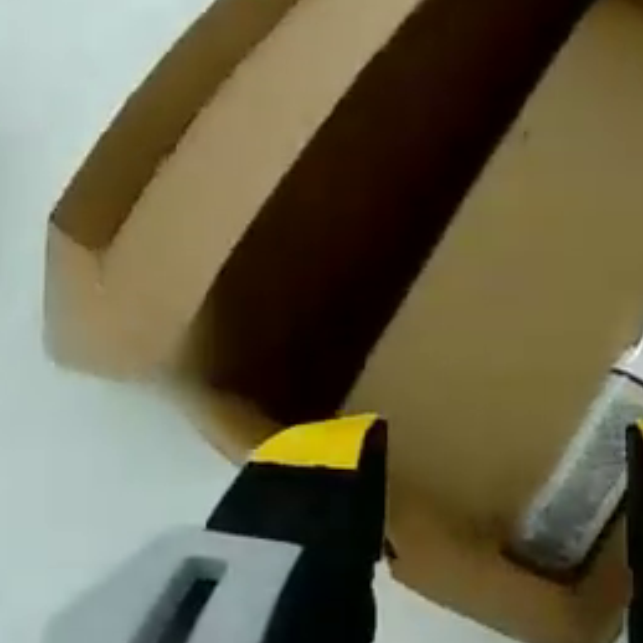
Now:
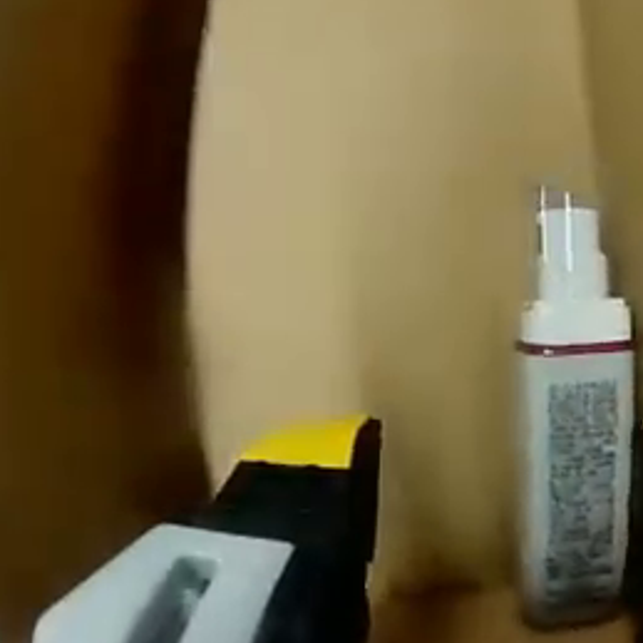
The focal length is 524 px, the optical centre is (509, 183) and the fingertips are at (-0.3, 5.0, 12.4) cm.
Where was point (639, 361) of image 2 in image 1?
out of view
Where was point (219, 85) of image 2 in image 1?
[497, 173]
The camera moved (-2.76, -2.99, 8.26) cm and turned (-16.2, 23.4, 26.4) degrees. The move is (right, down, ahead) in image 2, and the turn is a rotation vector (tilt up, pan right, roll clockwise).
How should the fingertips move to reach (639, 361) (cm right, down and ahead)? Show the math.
Same point in image 1: out of view, so can't triangulate
Depth by eye ≈ 13.0 cm
Right of the camera ≈ 3.4 cm
Down from the camera ≈ 4.7 cm
From the fingertips = (right, down, depth) − fingertips = (3.4, 4.7, 13.0) − (-0.3, 5.0, 12.4) = (3.7, -0.3, 0.6) cm
If I closed now, would that point be between the fingertips? maybe
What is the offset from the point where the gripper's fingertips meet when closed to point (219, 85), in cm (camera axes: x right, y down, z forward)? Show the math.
Same point in image 1: (497, 173)
Lens distortion: too large to triangulate
Depth by eye ≈ 14.0 cm
Right of the camera ≈ -8.8 cm
Down from the camera ≈ -3.0 cm
From the fingertips = (right, down, depth) − fingertips = (-8.8, -3.0, 14.0) − (-0.3, 5.0, 12.4) = (-8.5, -8.0, 1.6) cm
If I closed now, would that point be between the fingertips? no
